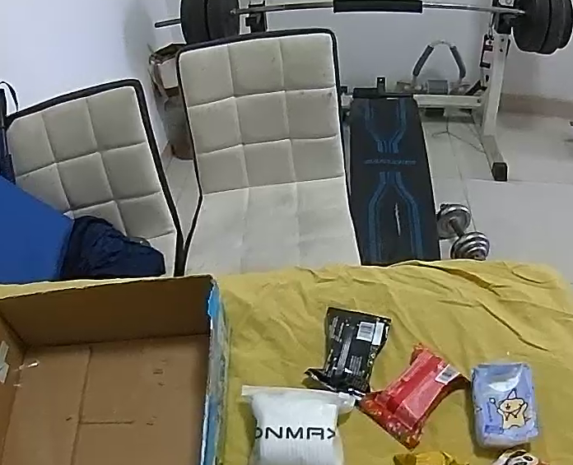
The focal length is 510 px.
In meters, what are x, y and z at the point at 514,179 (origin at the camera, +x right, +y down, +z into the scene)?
(0.963, -0.259, 2.020)

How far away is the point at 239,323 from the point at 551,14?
5.585ft

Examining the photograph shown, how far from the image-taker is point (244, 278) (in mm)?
726

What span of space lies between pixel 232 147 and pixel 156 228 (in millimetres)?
289

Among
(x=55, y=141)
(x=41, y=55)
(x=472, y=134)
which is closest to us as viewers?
(x=55, y=141)

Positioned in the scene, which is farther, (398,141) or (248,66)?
(398,141)

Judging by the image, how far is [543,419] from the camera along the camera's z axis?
502 millimetres

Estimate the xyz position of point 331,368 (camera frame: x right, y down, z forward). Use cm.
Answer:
(5.2, 16.1, 58.7)

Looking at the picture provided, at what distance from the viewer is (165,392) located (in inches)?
23.65

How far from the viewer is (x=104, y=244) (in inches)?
47.09

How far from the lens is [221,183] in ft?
4.586

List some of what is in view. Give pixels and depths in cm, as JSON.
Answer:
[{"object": "light blue pack", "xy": [505, 406], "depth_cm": 50.4}, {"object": "white pouch", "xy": [297, 437], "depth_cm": 49.9}, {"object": "black packet", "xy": [350, 346], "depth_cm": 61.4}, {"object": "red packet", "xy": [415, 399], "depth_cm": 53.4}, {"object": "empty open cardboard box", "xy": [93, 396], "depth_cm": 61.0}]

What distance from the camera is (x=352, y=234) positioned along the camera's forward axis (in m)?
1.218

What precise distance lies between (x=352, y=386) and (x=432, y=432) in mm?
110

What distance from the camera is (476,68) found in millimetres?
2199

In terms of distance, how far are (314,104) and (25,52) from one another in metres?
0.830

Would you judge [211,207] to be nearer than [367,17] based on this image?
Yes

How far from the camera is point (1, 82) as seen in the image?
109.9cm
